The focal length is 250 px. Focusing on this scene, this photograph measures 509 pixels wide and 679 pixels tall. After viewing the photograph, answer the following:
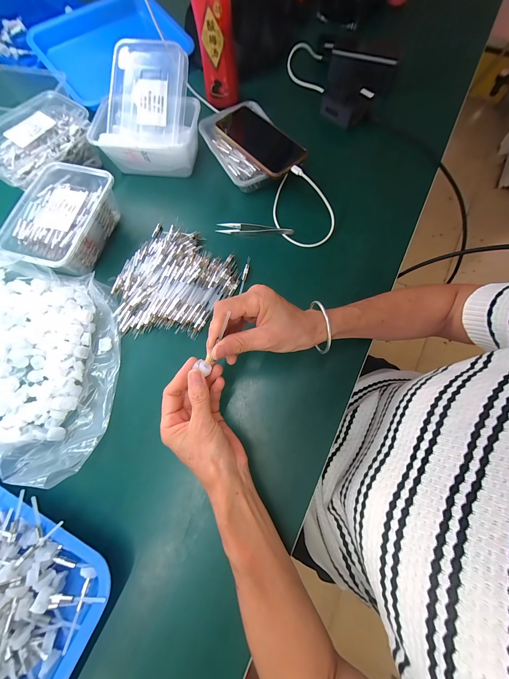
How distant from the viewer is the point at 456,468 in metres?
0.198

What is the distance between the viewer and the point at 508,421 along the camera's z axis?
0.612 ft

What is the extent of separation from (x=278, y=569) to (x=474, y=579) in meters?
0.158

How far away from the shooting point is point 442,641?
0.511 feet

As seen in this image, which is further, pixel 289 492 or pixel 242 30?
pixel 242 30

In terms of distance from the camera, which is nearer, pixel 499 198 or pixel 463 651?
pixel 463 651

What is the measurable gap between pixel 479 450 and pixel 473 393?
51 mm

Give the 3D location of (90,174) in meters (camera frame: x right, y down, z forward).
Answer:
(-0.254, -0.256, 0.382)

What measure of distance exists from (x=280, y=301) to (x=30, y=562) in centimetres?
38.2

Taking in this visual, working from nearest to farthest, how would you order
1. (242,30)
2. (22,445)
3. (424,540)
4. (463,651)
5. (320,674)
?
(463,651)
(424,540)
(320,674)
(22,445)
(242,30)

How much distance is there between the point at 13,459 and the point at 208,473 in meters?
0.226

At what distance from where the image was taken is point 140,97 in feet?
1.363

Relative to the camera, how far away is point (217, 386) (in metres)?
0.274

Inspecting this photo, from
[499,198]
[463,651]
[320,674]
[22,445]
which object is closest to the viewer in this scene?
[463,651]

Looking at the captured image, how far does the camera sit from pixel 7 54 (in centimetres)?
56.8

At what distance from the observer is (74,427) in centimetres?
32.5

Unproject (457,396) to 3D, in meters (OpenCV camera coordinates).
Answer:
(0.188, 0.052, 0.229)

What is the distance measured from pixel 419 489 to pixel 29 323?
514 mm

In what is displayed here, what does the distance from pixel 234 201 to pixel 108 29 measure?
619 mm

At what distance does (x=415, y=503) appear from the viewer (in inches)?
8.03

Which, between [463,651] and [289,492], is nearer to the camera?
[463,651]

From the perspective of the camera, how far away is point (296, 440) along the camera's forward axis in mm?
311

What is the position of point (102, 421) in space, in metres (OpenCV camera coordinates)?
(-0.199, 0.107, 0.323)
